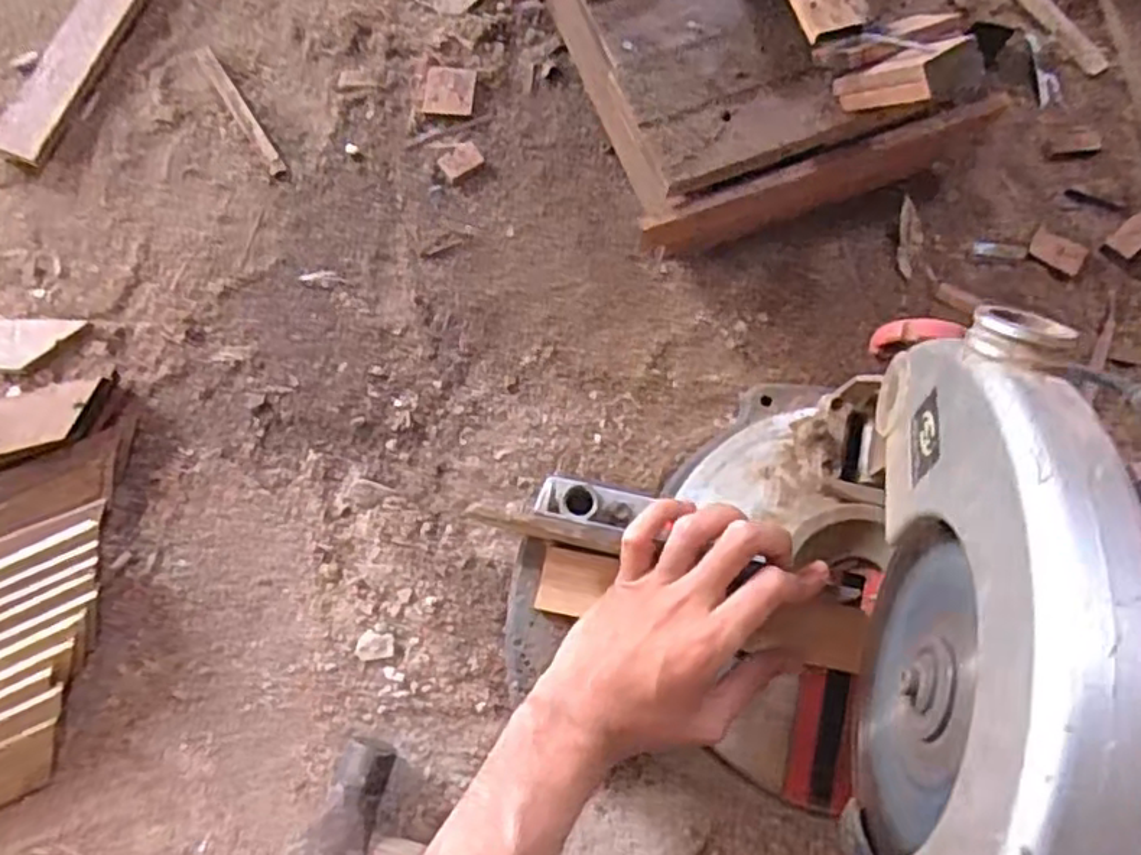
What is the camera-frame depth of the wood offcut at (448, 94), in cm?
59.1
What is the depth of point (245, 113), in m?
0.59
